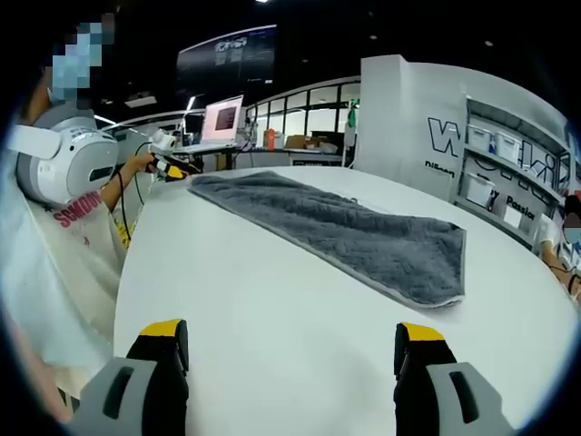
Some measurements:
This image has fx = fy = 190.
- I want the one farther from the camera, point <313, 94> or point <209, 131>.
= point <313, 94>
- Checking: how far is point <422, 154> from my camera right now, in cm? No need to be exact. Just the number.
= 204
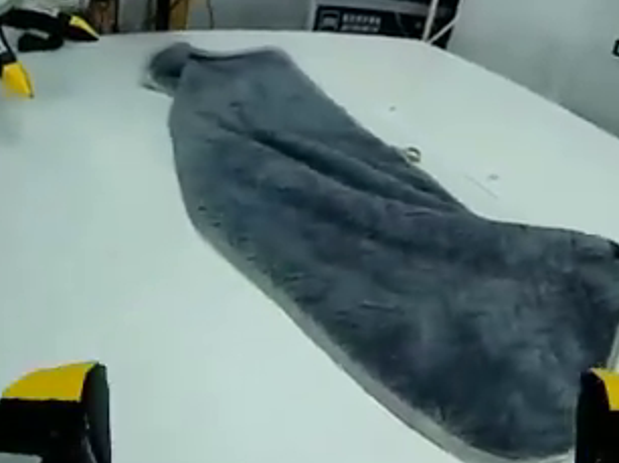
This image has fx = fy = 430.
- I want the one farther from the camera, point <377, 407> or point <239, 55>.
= point <239, 55>
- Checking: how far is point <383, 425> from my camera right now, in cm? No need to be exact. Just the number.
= 22
